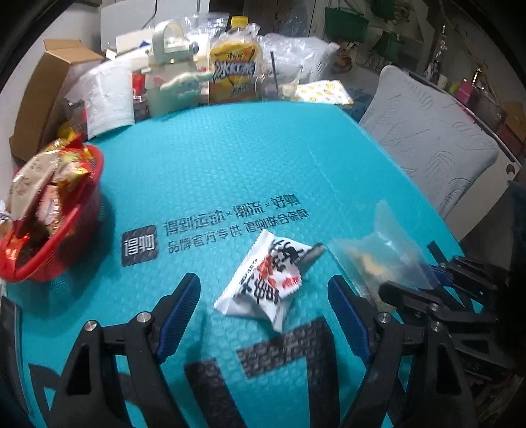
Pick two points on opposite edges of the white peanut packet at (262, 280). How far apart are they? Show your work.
Physical size ~ 6.0 cm
Edges: (248, 316), (280, 237)
Size in the image = sqrt((280 - 248)**2 + (316 - 237)**2) = 85 px
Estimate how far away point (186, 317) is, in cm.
9.0
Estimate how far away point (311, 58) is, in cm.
44.9
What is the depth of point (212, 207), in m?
0.192
